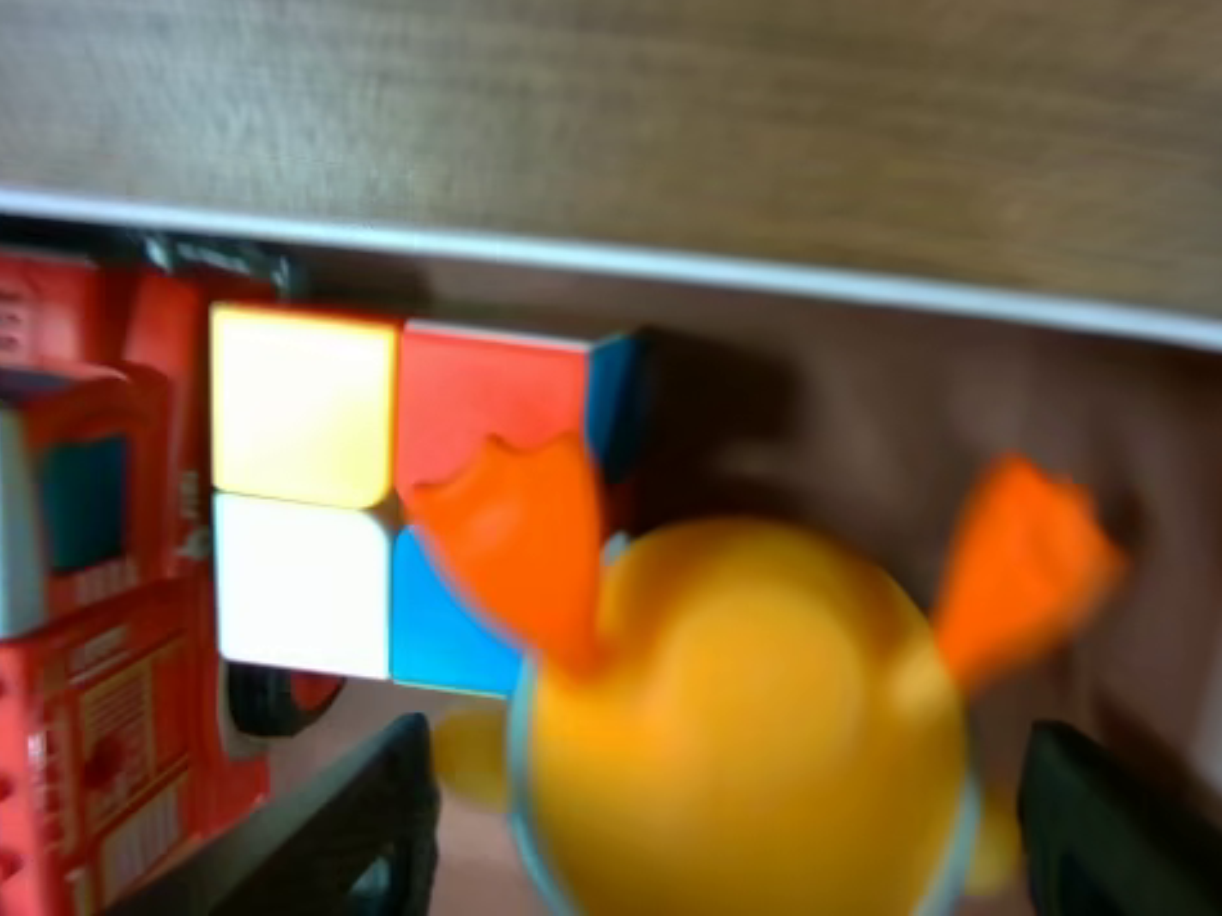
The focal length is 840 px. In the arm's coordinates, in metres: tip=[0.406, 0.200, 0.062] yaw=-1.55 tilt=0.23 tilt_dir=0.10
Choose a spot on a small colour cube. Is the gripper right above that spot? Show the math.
Small colour cube: pixel (299, 364)
Going straight down, the gripper lands at: (735, 729)
Offset right in the picture ≈ -0.056 m
Offset up in the picture ≈ 0.043 m
Picture right, in the arm's axes = (cos(yaw), sin(yaw)) = (cos(-1.55), sin(-1.55)) = (0.021, -1.000)
Picture up, in the arm's axes = (-sin(yaw), cos(yaw)) = (1.000, 0.021)
Move = offset right × picture right + offset up × picture up = -0.056 × (0.021, -1.000) + 0.043 × (1.000, 0.021) = (0.042, 0.057) m
Goal = tip + move = (0.406, 0.200) + (0.042, 0.057) = (0.448, 0.257) m
Length of the move = √(0.042² + 0.057²) = 0.071 m
Lined up (within 0.02 m)? 0.071 ≥ 0.02, so no
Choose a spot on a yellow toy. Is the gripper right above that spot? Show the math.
Yellow toy: pixel (724, 760)
Going straight down, the gripper lands at: (735, 729)
Offset right in the picture ≈ -0.002 m
Offset up in the picture ≈ -0.004 m
Picture right, in the arm's axes = (cos(yaw), sin(yaw)) = (cos(-1.55), sin(-1.55)) = (0.021, -1.000)
Picture up, in the arm's axes = (-sin(yaw), cos(yaw)) = (1.000, 0.021)
Move = offset right × picture right + offset up × picture up = -0.002 × (0.021, -1.000) + (-0.004) × (1.000, 0.021) = (-0.004, 0.002) m
Goal = tip + move = (0.406, 0.200) + (-0.004, 0.002) = (0.402, 0.202) m
Length of the move = √((-0.004)² + 0.002²) = 0.004 m
Lined up (within 0.02 m)? 0.004 < 0.02, so yes
